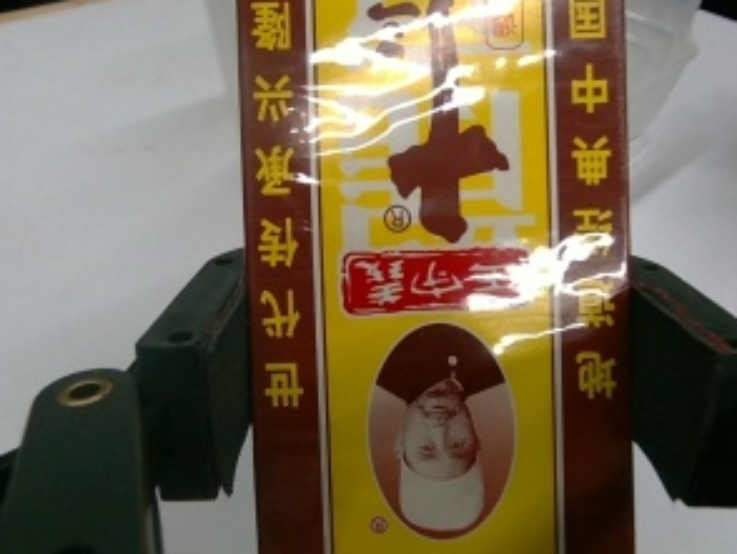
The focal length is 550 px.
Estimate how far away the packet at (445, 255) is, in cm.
8.5
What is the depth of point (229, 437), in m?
0.075
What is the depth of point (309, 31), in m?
0.083
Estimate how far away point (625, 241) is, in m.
0.084
